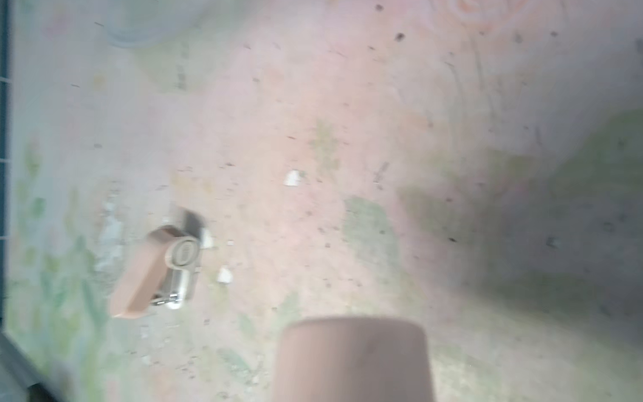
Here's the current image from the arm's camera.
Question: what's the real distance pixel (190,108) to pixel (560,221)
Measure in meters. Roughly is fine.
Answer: 0.26 meters

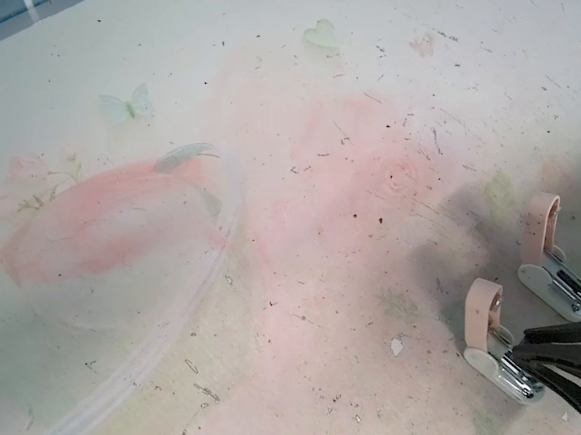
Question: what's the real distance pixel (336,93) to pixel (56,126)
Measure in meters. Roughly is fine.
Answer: 0.24 meters

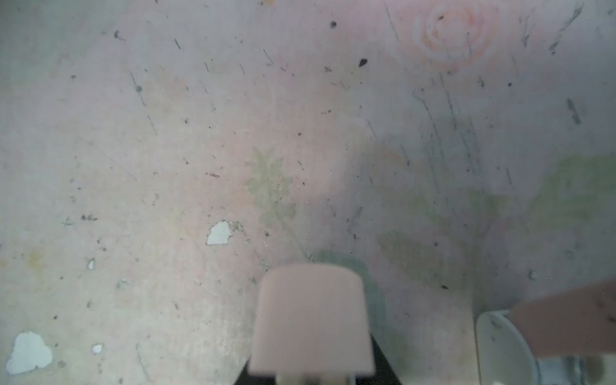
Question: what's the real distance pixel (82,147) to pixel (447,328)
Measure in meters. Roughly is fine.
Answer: 0.19 meters

